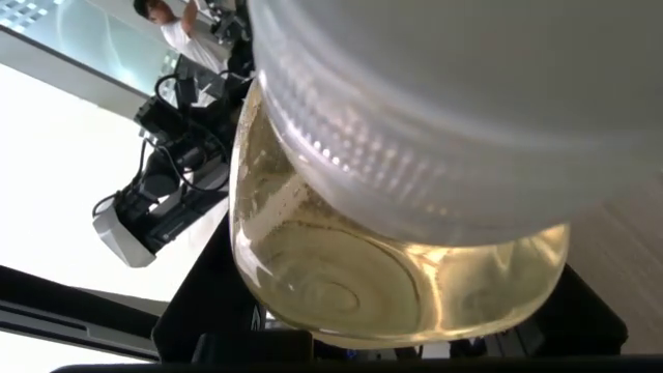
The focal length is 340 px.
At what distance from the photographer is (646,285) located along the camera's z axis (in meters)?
0.316

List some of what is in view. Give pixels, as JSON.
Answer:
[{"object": "bottle", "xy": [415, 238]}]

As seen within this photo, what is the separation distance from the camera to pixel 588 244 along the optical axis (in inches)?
14.30

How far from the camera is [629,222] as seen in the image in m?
0.344

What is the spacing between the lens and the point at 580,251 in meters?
0.366

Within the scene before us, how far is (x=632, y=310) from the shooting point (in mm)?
315

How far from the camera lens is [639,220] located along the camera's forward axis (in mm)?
338
